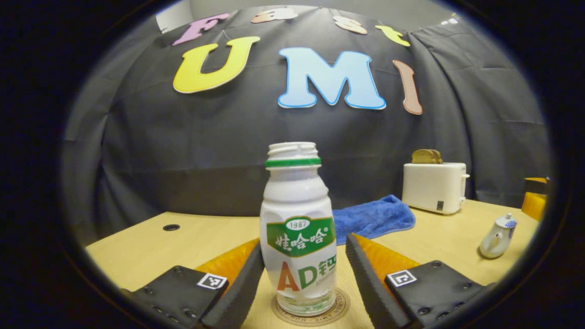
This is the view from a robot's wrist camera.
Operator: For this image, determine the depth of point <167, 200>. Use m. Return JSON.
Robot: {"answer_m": 0.520}
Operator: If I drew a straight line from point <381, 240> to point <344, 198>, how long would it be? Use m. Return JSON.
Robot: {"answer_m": 0.262}
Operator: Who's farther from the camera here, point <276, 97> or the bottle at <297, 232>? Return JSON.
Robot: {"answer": "point <276, 97>"}
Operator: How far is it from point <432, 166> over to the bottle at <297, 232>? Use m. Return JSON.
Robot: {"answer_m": 0.444}
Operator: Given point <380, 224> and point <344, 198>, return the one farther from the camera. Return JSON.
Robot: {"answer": "point <344, 198>"}
